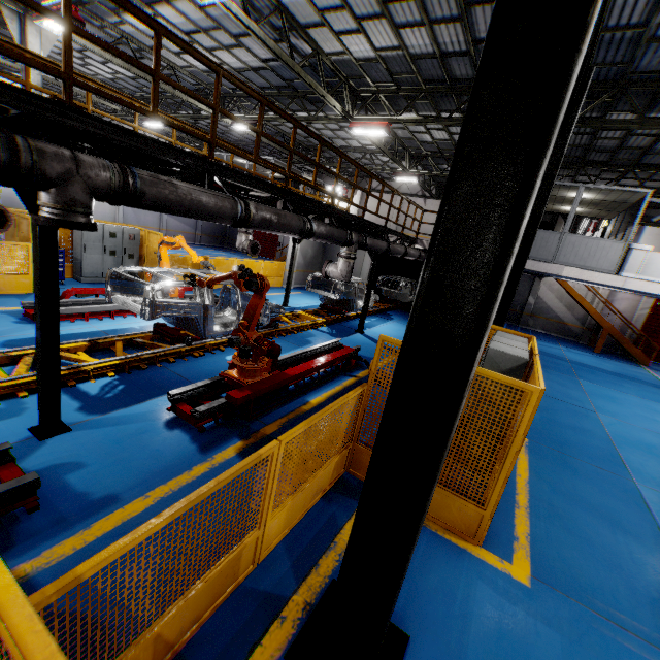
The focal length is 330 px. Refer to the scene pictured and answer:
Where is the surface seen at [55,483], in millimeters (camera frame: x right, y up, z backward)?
(-3234, -1802, -3883)

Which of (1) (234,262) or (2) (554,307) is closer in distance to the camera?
(1) (234,262)

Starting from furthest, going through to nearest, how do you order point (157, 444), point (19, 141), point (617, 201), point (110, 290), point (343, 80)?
point (617, 201) → point (343, 80) → point (110, 290) → point (157, 444) → point (19, 141)

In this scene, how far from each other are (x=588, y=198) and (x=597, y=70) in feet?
20.2

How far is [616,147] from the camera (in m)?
13.5

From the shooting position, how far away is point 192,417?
17.4 ft

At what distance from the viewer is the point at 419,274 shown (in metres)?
27.8

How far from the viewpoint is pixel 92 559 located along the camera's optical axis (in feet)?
5.74

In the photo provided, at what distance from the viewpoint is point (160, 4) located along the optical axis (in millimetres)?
10250

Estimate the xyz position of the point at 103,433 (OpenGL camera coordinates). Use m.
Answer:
(-3.32, -1.52, -4.84)

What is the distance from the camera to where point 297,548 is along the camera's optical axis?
12.2ft

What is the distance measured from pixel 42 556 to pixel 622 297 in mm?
28759

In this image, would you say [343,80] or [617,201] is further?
[617,201]

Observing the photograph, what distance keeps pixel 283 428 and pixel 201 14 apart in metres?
12.8

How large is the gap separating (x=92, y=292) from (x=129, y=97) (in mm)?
5179

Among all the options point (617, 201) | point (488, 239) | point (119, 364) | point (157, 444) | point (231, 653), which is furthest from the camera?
point (617, 201)

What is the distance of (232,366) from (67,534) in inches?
146

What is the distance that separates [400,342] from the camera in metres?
4.39

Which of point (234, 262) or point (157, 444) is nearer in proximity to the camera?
point (157, 444)

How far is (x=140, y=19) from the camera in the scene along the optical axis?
4047mm

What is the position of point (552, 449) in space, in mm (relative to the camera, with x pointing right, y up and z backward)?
(4830, -2589, -7172)

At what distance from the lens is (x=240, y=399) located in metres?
5.43

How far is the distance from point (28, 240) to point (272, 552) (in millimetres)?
11626
